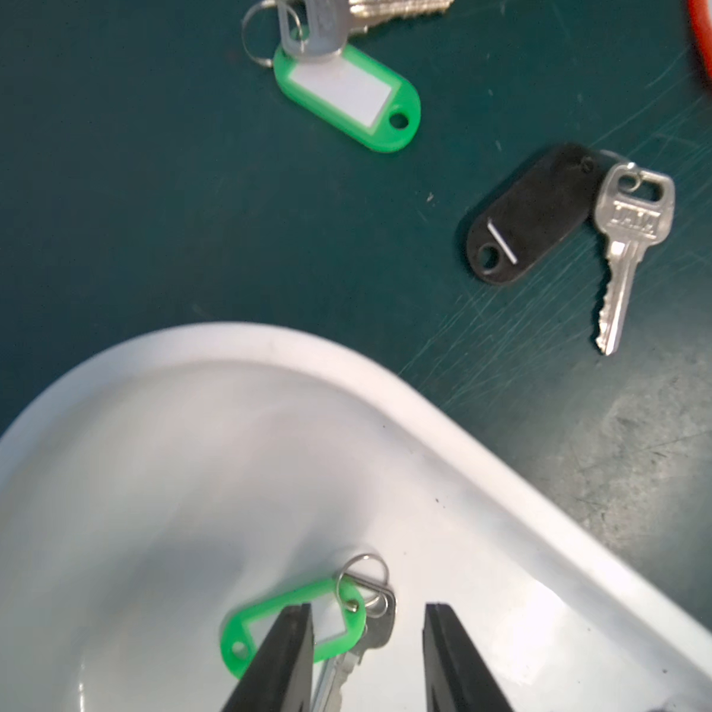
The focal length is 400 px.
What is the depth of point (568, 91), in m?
0.120
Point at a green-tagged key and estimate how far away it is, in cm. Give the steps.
Location: (348, 90)
Edge pixels: (327, 122), (368, 56)
Span in pixels = sqrt((368 - 327)**2 + (122 - 56)**2) = 78 px
Physical span ~ 2.2 cm
Depth = focal length * physical span / span in pixels = 400 * 2.2 / 78 = 11.3 cm
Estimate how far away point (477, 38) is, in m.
0.119
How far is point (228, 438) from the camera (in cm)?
12.4
